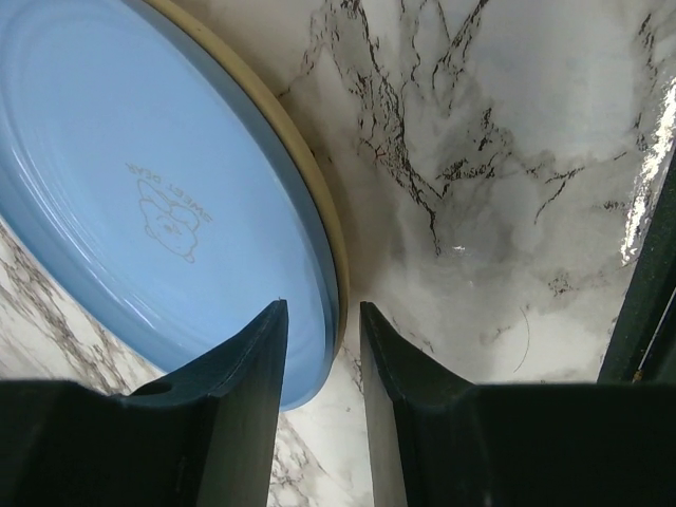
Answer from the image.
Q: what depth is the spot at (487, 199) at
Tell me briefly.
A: From the lens, the spot at (487, 199) is about 13.2 centimetres away.
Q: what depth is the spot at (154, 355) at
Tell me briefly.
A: From the lens, the spot at (154, 355) is about 24.2 centimetres away.
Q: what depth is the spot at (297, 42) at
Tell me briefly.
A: From the lens, the spot at (297, 42) is about 12.9 centimetres away.
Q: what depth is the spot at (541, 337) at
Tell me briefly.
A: From the lens, the spot at (541, 337) is about 15.3 centimetres away.
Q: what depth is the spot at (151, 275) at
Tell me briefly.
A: From the lens, the spot at (151, 275) is about 21.9 centimetres away.
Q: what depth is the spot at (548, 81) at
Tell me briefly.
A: From the lens, the spot at (548, 81) is about 10.6 centimetres away.
